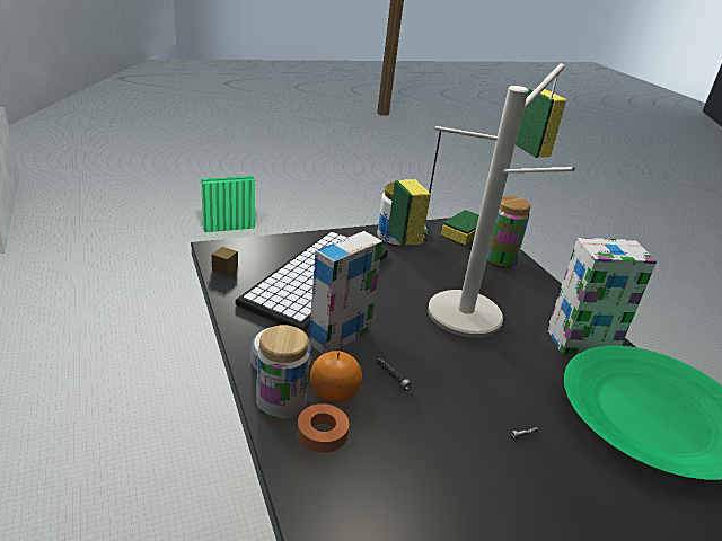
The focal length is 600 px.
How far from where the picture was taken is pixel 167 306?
81.18 inches

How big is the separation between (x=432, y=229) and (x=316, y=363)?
0.57 metres

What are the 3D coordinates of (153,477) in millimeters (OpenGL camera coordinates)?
(-509, -509, -1463)

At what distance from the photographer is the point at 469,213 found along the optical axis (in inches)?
50.72

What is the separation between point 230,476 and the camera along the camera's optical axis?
4.893 feet

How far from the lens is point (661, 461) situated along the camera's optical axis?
76.2 centimetres

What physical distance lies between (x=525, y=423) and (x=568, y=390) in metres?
0.09

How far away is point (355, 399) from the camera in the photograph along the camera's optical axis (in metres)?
0.82

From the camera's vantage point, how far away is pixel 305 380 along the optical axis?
756 mm

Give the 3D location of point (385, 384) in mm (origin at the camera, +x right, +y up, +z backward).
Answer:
(34, -161, -849)

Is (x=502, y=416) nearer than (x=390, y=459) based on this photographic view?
No

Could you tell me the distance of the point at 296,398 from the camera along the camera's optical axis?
0.76 metres

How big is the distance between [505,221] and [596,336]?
0.28m

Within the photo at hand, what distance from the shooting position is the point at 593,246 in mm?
895

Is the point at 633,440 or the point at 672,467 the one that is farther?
the point at 633,440

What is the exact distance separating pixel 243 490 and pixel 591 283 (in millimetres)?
994

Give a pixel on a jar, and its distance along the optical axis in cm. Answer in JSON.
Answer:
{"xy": [282, 371], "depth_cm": 72.4}

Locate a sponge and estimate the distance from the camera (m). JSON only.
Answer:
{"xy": [408, 212], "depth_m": 0.915}

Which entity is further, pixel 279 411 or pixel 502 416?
pixel 502 416
